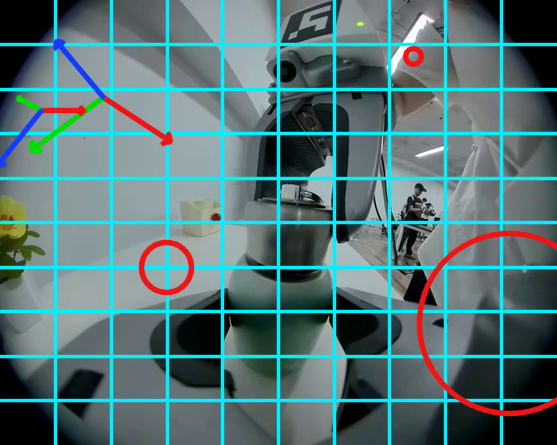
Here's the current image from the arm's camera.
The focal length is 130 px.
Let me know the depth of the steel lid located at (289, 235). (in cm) 6.8 centimetres.
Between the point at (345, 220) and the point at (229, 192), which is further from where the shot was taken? The point at (229, 192).
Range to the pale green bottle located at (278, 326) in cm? 7.1 centimetres.
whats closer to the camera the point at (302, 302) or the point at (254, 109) The point at (302, 302).
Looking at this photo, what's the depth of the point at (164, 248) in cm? 26.8 centimetres.
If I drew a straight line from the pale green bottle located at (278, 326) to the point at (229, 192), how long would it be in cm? 102.4 centimetres.
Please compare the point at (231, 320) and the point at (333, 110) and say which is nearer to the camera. The point at (333, 110).
